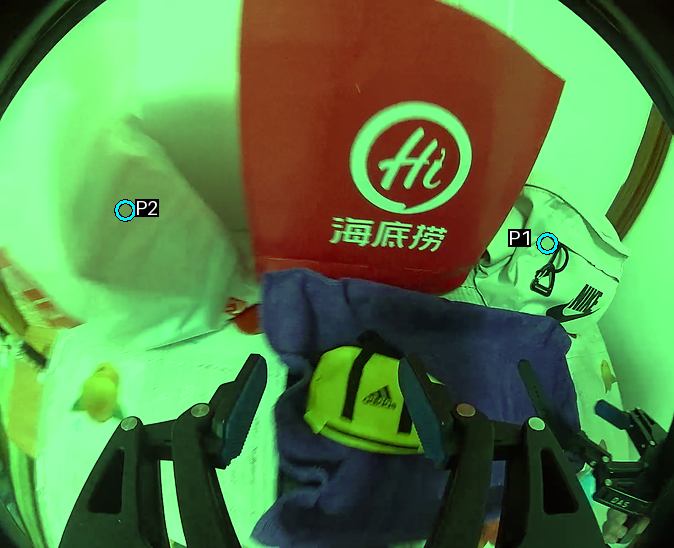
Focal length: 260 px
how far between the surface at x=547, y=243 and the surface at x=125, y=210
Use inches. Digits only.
14.6
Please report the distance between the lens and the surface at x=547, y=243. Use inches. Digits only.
8.3
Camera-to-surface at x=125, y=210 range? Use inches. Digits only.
4.1
